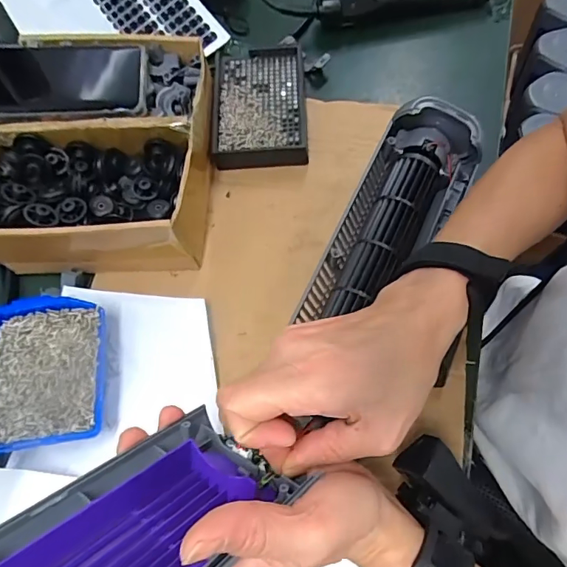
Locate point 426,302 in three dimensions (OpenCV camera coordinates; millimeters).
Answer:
(78, 11, 242)

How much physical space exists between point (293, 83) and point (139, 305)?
270 mm

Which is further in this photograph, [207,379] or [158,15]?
[158,15]

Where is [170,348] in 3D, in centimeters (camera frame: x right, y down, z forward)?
(-9.0, 5.5, 39.1)

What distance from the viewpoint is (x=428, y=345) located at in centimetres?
23.1

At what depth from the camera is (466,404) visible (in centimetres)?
34.4

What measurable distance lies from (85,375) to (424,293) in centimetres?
26.1

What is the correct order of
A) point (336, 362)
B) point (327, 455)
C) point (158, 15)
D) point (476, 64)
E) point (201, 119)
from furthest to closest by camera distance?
1. point (158, 15)
2. point (476, 64)
3. point (201, 119)
4. point (327, 455)
5. point (336, 362)

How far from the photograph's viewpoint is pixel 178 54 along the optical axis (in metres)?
0.46

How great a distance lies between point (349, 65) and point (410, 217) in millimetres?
248

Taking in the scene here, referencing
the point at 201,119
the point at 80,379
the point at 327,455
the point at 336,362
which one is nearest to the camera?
the point at 336,362

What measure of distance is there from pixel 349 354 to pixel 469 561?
137 mm

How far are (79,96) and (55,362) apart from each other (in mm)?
621

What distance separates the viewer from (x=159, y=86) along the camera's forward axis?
0.46m

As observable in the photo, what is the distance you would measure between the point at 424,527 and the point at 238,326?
0.712 ft

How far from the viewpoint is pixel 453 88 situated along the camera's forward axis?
1.587 ft

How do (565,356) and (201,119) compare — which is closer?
(565,356)

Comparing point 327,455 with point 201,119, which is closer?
point 327,455

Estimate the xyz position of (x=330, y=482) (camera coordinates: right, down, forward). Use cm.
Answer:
(2.3, 9.7, 21.6)

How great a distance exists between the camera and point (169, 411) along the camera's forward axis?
0.845 ft

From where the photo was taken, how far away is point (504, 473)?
338mm

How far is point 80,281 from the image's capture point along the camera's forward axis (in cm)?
43.0

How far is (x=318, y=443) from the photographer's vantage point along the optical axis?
0.23 metres
